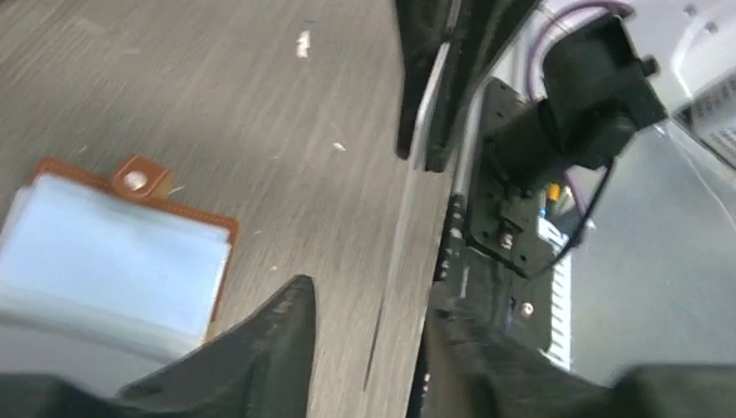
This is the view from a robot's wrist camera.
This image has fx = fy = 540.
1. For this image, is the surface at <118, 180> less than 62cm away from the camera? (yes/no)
yes
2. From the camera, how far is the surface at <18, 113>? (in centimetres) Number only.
28
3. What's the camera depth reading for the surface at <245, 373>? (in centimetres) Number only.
8
